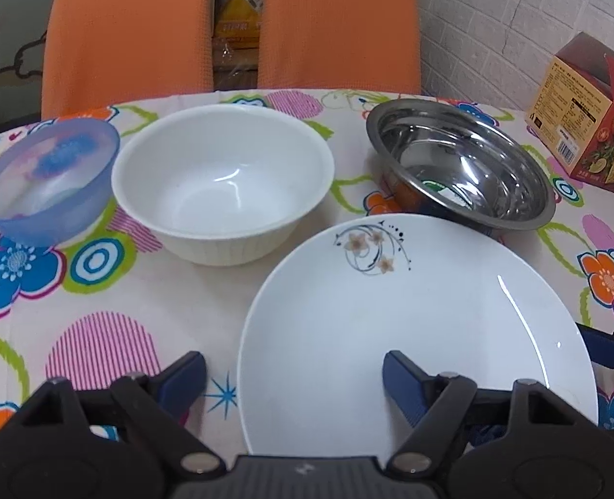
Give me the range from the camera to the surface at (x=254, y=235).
The depth is 0.145 metres.
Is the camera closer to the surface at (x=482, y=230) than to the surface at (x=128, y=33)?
yep
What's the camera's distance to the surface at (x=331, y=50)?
I'd say 0.677 metres.
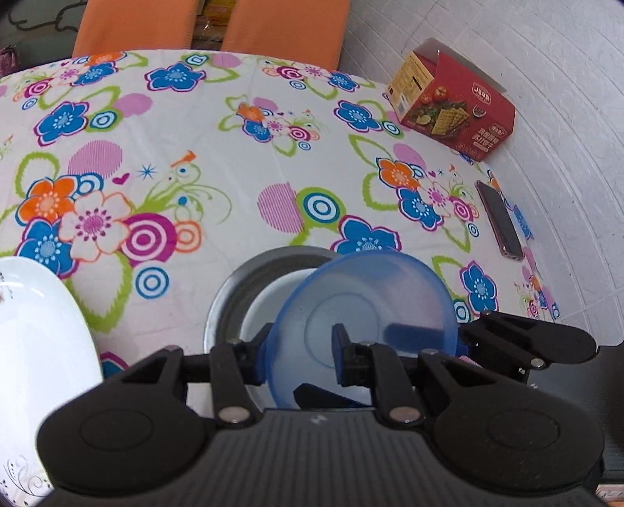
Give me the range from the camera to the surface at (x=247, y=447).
The depth is 0.048 metres.
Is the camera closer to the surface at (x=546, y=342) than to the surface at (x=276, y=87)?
yep
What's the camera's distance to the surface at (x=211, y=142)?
I'd say 0.272 metres.
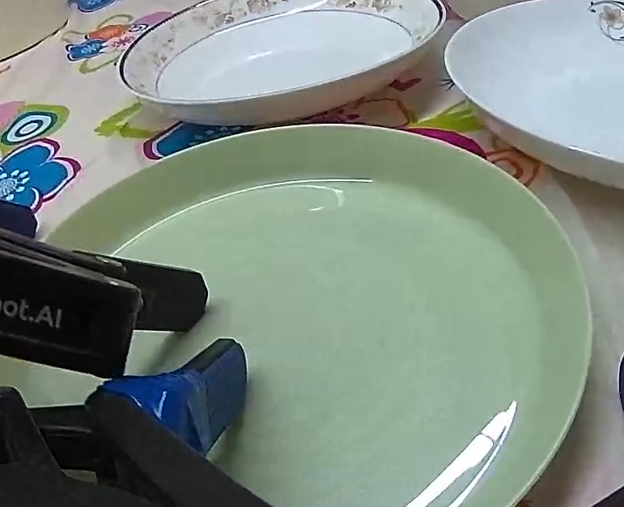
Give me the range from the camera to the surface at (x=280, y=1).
The depth is 0.363 metres.
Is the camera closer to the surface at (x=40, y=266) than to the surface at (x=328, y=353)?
yep
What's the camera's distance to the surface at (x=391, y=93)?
I'd say 0.284 metres.
